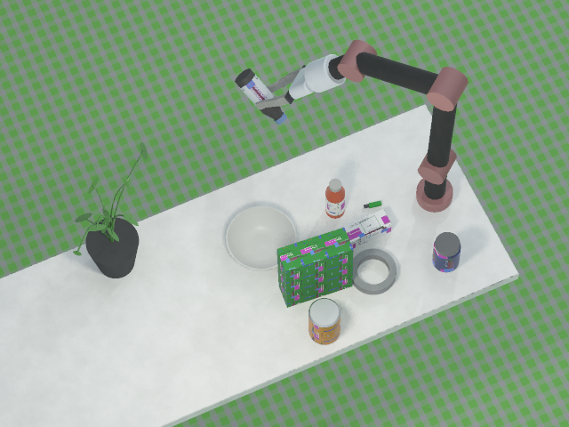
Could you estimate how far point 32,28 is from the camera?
6653mm

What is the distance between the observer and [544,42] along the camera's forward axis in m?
6.600

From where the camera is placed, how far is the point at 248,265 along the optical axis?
5.425 meters

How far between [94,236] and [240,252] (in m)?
0.351

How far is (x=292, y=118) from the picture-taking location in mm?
6505

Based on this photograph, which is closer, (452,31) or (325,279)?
(325,279)

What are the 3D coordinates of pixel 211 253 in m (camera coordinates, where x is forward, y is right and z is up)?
(5.470, -0.174, -0.096)

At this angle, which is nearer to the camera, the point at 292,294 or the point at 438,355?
the point at 292,294

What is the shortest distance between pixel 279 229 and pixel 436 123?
53.8 centimetres

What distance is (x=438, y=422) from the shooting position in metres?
6.093

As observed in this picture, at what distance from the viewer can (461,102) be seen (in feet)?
21.384

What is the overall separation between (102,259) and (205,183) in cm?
111.0

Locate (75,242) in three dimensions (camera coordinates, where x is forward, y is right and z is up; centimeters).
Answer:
(634.6, -57.6, -8.0)

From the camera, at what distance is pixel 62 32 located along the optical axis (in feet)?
21.799

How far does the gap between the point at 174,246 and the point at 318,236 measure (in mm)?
406

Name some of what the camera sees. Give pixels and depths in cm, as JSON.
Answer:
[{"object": "can", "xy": [324, 321], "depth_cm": 526.7}, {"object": "bottle", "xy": [259, 94], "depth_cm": 550.7}]

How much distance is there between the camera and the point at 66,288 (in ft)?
17.836

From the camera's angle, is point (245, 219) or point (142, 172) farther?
point (142, 172)
